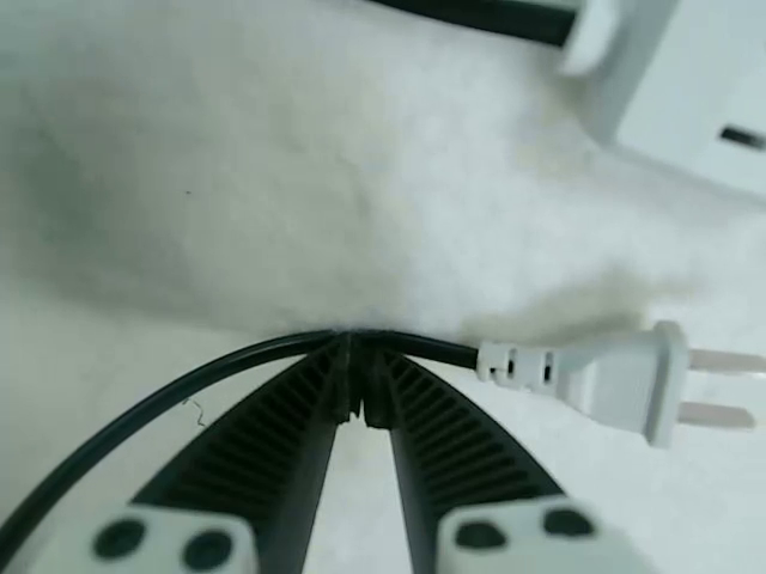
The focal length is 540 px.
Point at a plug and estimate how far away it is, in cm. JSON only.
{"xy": [624, 379], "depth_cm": 12.9}
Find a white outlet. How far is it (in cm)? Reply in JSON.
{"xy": [676, 96], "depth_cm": 9.8}
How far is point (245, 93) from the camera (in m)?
0.12
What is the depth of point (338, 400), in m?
0.12
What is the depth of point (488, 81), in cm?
11.5
